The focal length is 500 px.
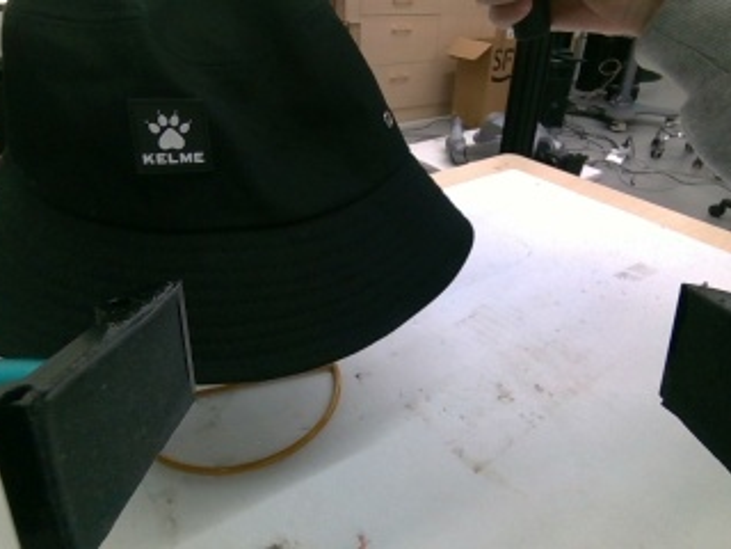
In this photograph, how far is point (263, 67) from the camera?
0.228 m

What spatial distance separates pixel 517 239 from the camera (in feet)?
2.006

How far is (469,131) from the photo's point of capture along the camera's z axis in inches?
113.16

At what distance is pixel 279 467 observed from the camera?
1.094ft

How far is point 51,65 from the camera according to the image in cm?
20.8

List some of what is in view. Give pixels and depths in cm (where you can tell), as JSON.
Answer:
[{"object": "ring", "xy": [270, 442]}, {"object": "hat", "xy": [202, 186], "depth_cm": 22.2}]

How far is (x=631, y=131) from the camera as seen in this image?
3242 mm

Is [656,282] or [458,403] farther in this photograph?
[656,282]

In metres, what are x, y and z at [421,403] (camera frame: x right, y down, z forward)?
(0.044, 0.100, 0.382)

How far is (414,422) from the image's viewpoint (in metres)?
0.368

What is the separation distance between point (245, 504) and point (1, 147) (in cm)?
284.4

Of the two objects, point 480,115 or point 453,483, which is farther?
point 480,115

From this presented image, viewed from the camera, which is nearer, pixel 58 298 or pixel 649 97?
pixel 58 298

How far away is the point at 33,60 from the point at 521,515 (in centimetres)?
35.0

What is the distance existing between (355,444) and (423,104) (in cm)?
325.1

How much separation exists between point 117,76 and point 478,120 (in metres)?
3.105

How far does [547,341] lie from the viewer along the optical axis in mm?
447

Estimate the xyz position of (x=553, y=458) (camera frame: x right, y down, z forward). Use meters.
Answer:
(0.131, 0.128, 0.340)
